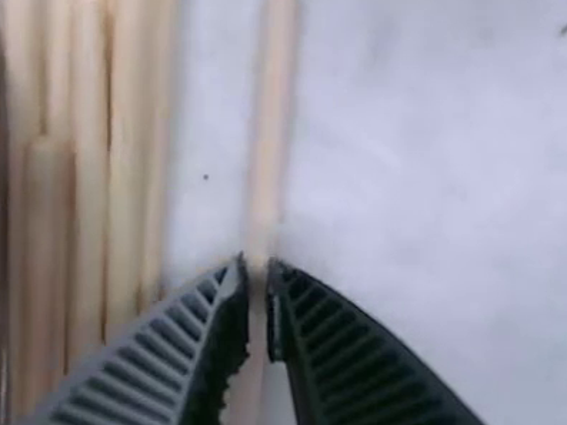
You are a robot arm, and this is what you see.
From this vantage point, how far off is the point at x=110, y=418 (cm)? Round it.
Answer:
~9 cm
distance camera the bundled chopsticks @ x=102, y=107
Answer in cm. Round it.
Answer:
~12 cm
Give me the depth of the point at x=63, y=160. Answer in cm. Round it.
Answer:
~12 cm
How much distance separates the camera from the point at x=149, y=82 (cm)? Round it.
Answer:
~12 cm
